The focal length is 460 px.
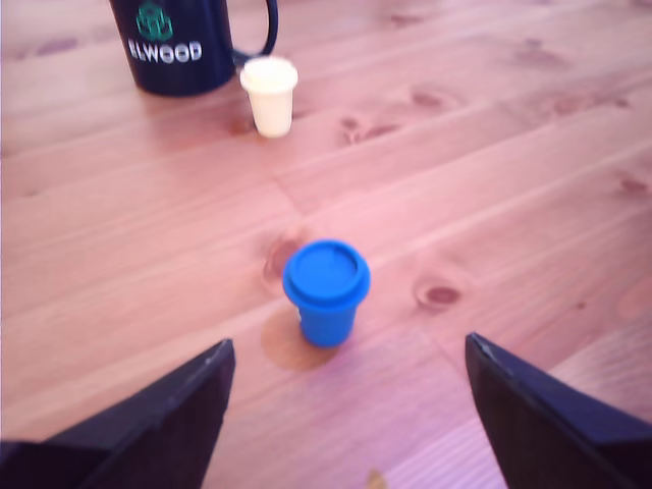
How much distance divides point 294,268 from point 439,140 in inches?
7.13

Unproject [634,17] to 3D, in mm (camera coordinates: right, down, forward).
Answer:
(310, -235, 465)

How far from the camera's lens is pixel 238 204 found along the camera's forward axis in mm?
276

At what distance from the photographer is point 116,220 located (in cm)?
26.6

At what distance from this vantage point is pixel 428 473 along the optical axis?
0.176m

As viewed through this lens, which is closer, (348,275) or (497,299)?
(348,275)

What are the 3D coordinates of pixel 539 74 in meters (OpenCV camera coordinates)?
(0.175, -0.144, 0.383)

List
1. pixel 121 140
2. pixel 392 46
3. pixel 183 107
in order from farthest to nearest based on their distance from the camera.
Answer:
pixel 392 46 → pixel 183 107 → pixel 121 140

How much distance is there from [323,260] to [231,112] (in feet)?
0.636

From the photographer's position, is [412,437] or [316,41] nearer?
[412,437]

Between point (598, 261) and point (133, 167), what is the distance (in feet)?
0.922

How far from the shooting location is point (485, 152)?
31.2 cm

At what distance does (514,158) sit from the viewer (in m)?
0.308

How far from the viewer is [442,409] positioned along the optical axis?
19.3 cm

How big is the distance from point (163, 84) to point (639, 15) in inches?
18.65

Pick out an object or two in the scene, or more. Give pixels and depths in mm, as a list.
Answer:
- black cup [183,42]: 324 mm
- bright blue capsule [327,290]: 181 mm
- wooden table [490,172]: 297 mm
- cream capsule [271,95]: 294 mm

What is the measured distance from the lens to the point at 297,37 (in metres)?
0.424

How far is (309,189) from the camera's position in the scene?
0.285 m
